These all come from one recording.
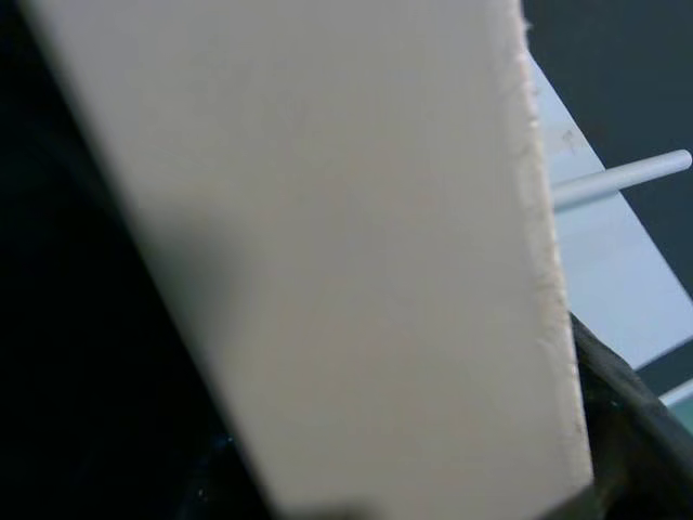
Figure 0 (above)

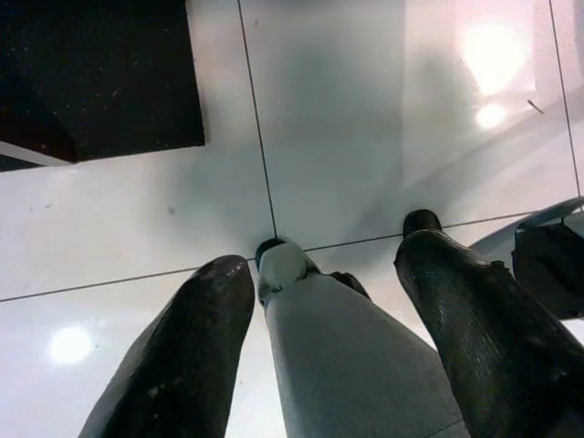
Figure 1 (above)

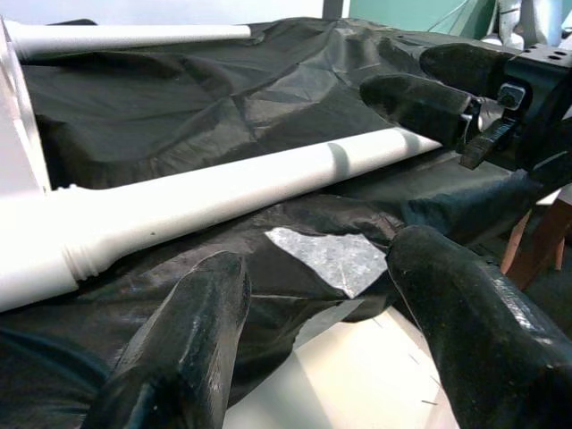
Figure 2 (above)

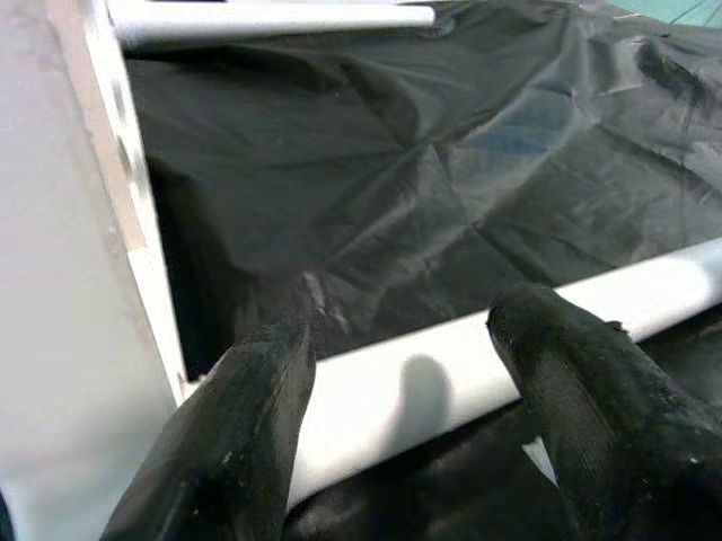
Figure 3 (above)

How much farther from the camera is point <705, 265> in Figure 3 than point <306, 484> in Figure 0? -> 14.1 cm
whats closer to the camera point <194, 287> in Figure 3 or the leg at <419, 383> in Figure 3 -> the leg at <419, 383> in Figure 3
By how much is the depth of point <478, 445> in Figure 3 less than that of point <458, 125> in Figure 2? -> 3.2 cm
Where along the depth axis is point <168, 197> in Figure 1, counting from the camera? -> 59.1 cm
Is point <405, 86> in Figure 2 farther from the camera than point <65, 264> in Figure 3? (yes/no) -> yes
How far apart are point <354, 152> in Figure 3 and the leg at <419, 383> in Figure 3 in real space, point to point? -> 20.4 cm
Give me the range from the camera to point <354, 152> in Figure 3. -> 30.6 cm
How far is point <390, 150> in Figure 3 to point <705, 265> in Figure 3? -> 19.1 cm
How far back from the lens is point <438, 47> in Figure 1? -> 63.0 cm
